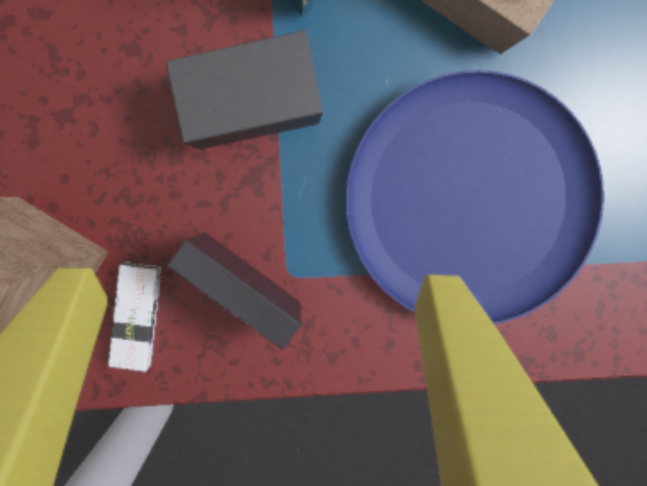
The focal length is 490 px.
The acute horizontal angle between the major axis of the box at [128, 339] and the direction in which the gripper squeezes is 83°.
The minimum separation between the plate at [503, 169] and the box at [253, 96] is 2.9 cm.
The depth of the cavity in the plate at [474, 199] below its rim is 1.1 cm.
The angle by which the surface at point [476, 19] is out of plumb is 0°.
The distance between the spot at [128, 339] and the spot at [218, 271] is 9.6 cm.
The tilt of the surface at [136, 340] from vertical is 90°.
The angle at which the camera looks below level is 83°.
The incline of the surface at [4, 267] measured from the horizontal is 90°.
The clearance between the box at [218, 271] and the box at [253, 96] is 5.4 cm.
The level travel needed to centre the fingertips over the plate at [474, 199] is 12.3 cm.
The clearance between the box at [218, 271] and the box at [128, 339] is 2.1 cm.
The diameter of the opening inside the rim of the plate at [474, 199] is 15.8 cm.
